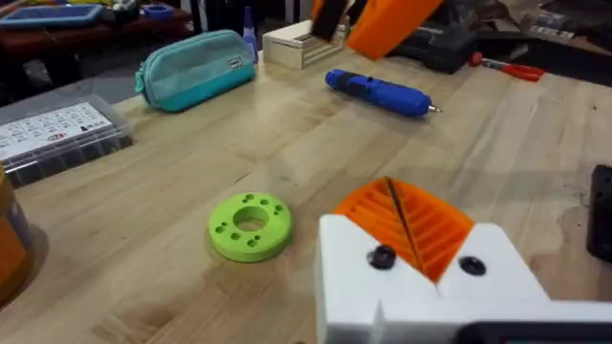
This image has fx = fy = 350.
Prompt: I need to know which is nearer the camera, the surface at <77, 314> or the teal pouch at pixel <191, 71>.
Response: The surface at <77, 314>

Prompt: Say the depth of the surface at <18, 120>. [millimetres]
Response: 493mm

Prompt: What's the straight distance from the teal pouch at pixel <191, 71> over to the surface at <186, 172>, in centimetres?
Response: 22.9cm

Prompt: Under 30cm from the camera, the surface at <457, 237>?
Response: Yep

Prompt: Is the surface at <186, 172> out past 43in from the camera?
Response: Nope

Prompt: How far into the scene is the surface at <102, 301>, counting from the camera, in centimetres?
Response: 31.3cm

